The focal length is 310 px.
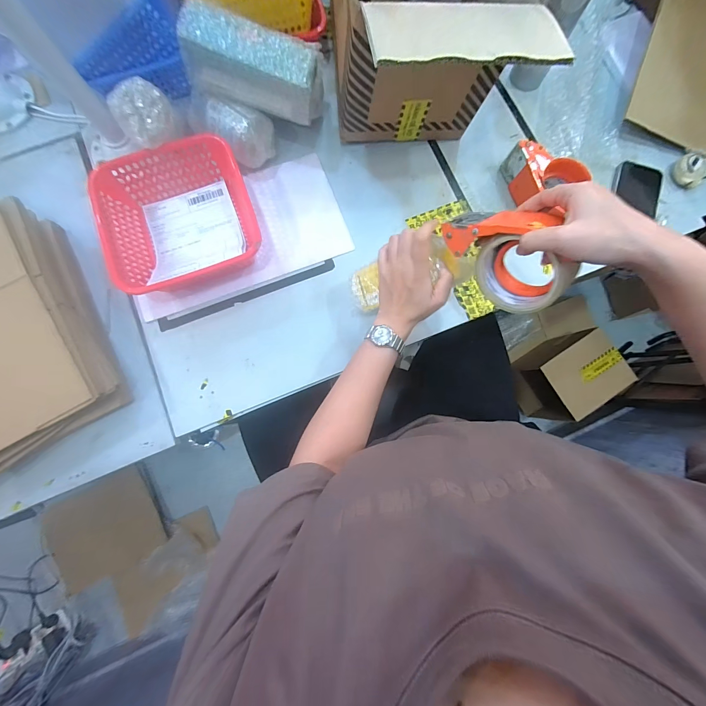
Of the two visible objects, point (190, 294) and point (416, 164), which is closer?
point (190, 294)

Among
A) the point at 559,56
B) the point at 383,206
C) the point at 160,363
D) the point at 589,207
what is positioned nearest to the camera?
the point at 589,207

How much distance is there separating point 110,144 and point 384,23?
0.528 metres

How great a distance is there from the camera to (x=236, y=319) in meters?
0.531

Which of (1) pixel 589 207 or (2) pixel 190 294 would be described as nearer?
(1) pixel 589 207

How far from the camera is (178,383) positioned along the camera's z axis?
20.07 inches

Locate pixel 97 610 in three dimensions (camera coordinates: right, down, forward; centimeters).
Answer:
(-89.8, 90.5, 109.8)

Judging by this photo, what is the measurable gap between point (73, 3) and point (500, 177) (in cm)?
68.5

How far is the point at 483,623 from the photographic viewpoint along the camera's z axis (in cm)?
13.6

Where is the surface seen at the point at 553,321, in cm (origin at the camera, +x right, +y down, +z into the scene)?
(77.5, -12.3, 121.1)

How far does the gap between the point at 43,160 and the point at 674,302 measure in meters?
0.964

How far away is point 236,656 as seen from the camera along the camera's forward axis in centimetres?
16.7

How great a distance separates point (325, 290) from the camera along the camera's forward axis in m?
0.540

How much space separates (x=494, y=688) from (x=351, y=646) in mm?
65

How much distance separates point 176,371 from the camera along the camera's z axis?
51.3 centimetres

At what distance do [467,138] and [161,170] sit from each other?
1.810 ft

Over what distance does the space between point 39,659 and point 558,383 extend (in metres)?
1.894

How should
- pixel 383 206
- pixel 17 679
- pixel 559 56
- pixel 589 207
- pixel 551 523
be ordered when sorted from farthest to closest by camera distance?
pixel 17 679, pixel 383 206, pixel 559 56, pixel 589 207, pixel 551 523

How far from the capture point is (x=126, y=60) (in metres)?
0.503

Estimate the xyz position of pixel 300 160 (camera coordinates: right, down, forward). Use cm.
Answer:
(-9.8, -36.0, 58.4)

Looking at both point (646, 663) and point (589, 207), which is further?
point (589, 207)

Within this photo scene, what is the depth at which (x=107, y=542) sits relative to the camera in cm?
112.6

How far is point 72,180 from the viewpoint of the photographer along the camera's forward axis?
571 mm
